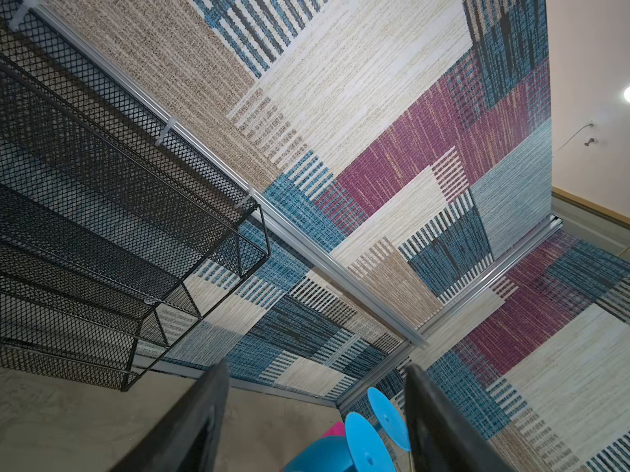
What is the true 3D distance from pixel (213,452) to pixel (178,417)? In inches, please.
1.0
Say the depth of pixel (341,43). In inches, please.
14.5
Pixel (378,240) farther than pixel (213,452) by? In inches, please.
21.4
Say the depth of pixel (511,40). In inches, please.
17.5
In this picture, how far from the camera is pixel (58,188)? In inches, please.
13.8
Which is nearest the camera out of pixel (474,149) and pixel (178,417)?
pixel (178,417)
Kindly provide the distance between pixel (378,240) and pixel (58,188). In inches, please.
22.3
Between pixel (341,43) and pixel (511,40), how far is it? In inches, please.
12.4
